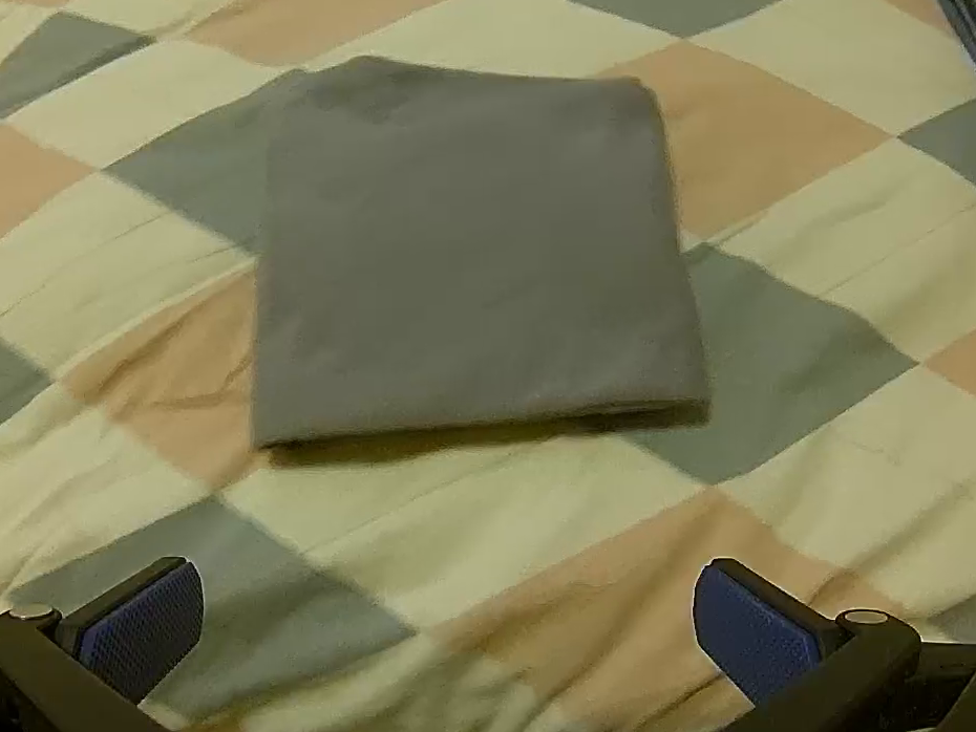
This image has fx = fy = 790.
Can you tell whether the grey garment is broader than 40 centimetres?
no

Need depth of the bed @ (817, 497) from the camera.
about 33.3 centimetres

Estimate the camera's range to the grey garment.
about 37.3 centimetres

